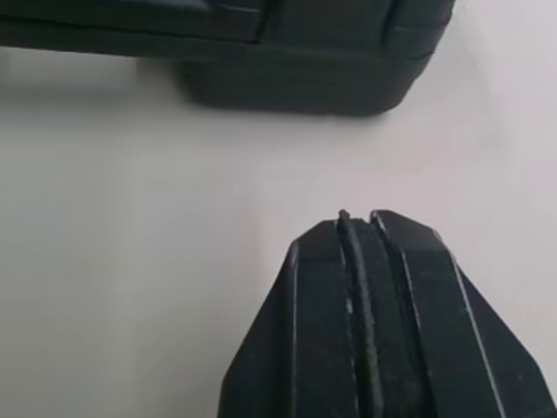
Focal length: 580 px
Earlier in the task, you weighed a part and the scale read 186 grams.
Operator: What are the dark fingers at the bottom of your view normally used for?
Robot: Grasping and holding objects
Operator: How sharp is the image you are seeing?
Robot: The image is somewhat soft and blurry, with little fine detail.
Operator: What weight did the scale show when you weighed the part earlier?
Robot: 186 grams
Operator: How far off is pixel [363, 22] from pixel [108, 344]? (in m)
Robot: 0.093 metres
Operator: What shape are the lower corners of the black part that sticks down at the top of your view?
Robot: Rounded
